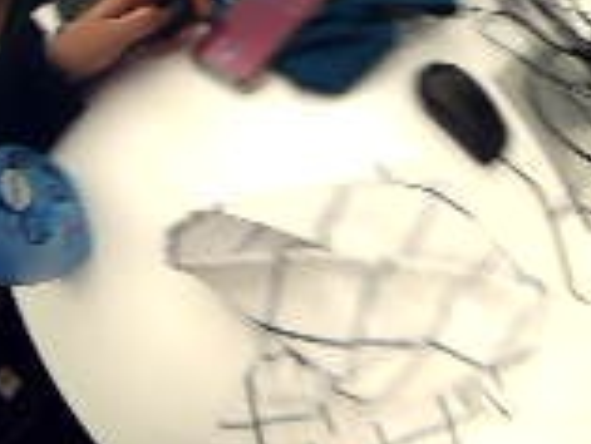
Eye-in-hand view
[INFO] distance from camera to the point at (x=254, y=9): 27.4 cm
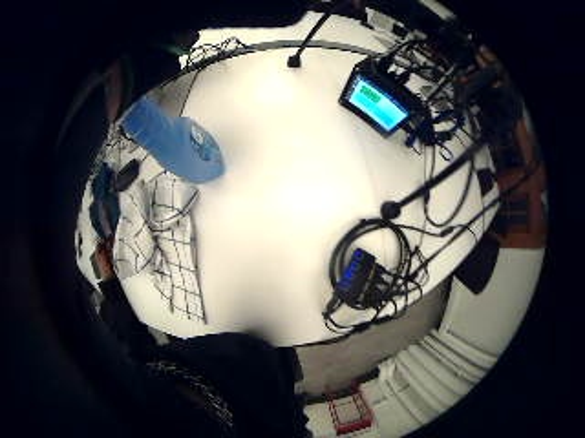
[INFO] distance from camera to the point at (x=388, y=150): 21.9 cm
